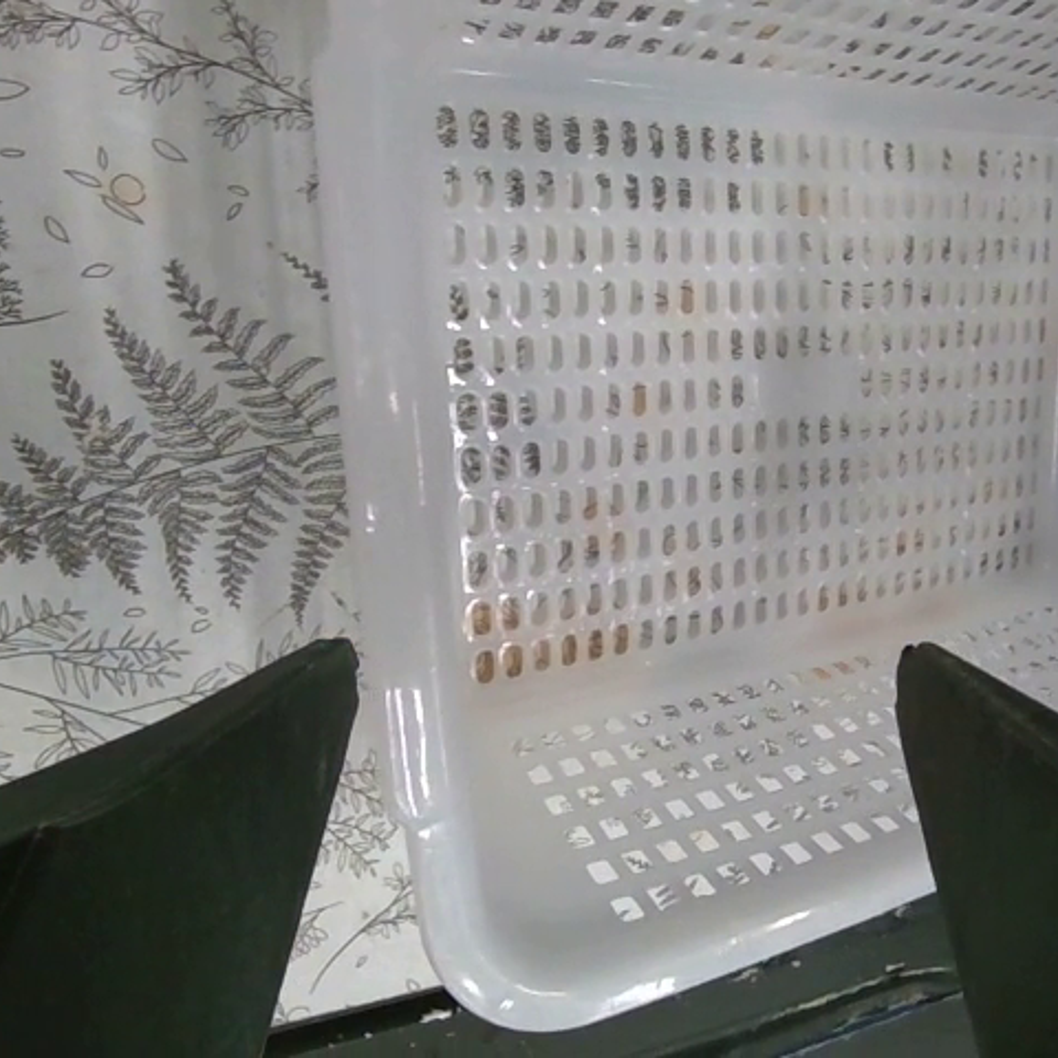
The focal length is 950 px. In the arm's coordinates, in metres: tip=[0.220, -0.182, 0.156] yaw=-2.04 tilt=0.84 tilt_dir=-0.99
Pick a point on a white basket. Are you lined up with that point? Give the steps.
White basket: pixel (860, 325)
Going straight down, the gripper lands at: (385, 526)
Error right in the image ~ 0.175 m
Error up in the image ~ 0.063 m
Image right, in the arm's axes = (cos(yaw), sin(yaw)) = (cos(-2.04), sin(-2.04)) = (-0.452, -0.892)
Image up, in the arm's axes = (-sin(yaw), cos(yaw)) = (0.892, -0.452)
Move = error right * image right + error up * image up = 0.175 * (-0.452, -0.892) + 0.063 * (0.892, -0.452) = (-0.023, -0.185) m
Goal = tip + move = (0.220, -0.182) + (-0.023, -0.185) = (0.197, -0.367) m
Distance to move = sqrt((-0.023)**2 + (-0.185)**2) = 0.186 m
Lined up (within 0.02 m)? 0.186 >= 0.02, so no
